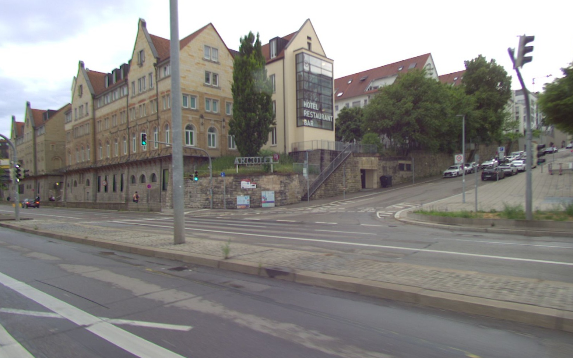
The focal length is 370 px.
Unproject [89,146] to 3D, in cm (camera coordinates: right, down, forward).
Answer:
(-2960, -479, 5612)

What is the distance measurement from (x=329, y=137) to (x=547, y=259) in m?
37.3

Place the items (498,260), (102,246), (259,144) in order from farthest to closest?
(259,144), (102,246), (498,260)

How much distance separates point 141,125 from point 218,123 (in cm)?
965

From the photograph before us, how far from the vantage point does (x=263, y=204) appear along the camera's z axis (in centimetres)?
3219

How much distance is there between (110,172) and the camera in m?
51.4

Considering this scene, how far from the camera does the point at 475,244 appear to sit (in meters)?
10.9

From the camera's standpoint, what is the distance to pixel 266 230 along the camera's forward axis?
16.2 m

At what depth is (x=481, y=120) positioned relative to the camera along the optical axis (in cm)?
7146

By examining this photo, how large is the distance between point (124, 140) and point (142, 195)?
31.5ft

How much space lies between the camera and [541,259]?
8.41m

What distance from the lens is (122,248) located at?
10152 millimetres

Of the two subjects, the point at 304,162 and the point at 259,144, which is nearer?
the point at 259,144

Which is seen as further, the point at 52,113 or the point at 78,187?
the point at 52,113

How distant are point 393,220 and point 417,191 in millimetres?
18075

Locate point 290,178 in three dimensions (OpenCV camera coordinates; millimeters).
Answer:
(411, -11, 33608)

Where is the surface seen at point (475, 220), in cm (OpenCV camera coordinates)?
(806, 170, 1544)

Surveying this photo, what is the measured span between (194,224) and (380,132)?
40956 millimetres

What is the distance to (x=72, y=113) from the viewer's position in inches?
2534

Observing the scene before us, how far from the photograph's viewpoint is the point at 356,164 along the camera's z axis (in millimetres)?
41550

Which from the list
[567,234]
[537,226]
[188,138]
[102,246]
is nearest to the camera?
[102,246]

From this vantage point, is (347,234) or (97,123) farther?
(97,123)

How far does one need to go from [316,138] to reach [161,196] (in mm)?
18641
